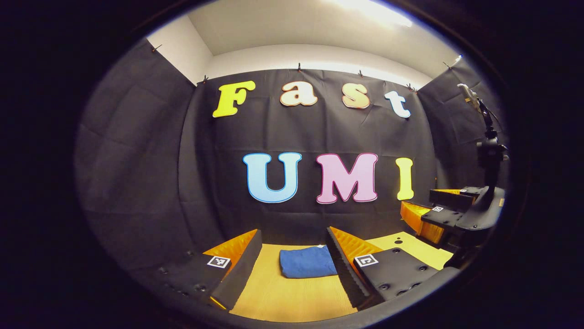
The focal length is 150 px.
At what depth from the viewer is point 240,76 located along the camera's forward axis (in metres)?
0.86

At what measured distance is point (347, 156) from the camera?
745 mm

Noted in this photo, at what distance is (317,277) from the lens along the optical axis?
0.38 metres

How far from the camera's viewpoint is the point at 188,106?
0.81m

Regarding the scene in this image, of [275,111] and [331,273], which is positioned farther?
[275,111]

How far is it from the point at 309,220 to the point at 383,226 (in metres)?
0.47

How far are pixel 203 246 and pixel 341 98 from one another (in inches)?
54.51

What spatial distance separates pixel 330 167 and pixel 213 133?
71.6cm

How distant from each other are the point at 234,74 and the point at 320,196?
1.17m

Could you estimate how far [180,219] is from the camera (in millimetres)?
637

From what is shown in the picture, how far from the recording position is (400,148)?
75.5 centimetres

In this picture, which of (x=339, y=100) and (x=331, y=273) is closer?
(x=331, y=273)

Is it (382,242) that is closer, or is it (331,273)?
(331,273)

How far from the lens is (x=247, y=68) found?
2.970 ft

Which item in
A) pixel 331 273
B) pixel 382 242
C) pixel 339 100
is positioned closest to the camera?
pixel 331 273

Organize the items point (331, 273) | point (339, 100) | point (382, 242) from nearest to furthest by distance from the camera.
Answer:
point (331, 273) → point (382, 242) → point (339, 100)

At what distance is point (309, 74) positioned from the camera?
2.822 ft

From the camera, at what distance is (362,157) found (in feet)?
2.43

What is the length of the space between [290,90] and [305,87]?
4.10 inches

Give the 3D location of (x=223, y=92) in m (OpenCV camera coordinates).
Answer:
(-0.480, -0.597, 0.826)

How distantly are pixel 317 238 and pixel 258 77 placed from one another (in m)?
1.25

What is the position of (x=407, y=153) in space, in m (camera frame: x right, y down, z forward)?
(0.778, -0.105, 0.750)

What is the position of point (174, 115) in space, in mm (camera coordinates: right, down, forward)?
(-793, -403, 698)
